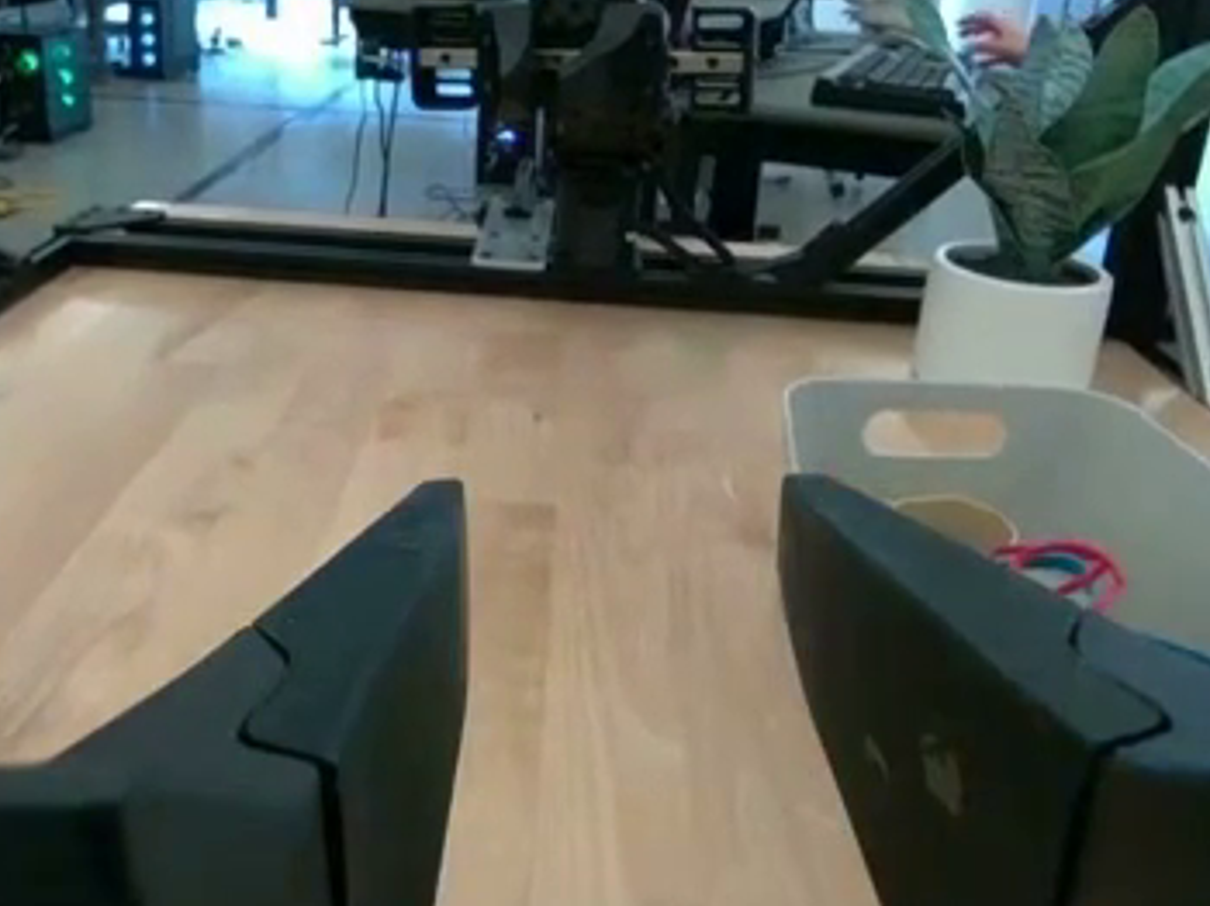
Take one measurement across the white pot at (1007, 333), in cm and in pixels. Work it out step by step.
True size: about 9.4 cm
Edges: (925, 305), (1101, 341)
Apparent size = sqrt((1101 - 925)^2 + (341 - 305)^2) = 180 px
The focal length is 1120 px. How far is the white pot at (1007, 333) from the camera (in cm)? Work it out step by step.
Depth = focal length * true size / apparent size = 1120 * 9.4 / 180 = 58.5 cm
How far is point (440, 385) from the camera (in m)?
0.608
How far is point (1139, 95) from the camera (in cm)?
55.7
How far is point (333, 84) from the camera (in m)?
5.166
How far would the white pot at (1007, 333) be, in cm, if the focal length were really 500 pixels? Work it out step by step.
Depth = focal length * true size / apparent size = 500 * 9.4 / 180 = 26.1 cm
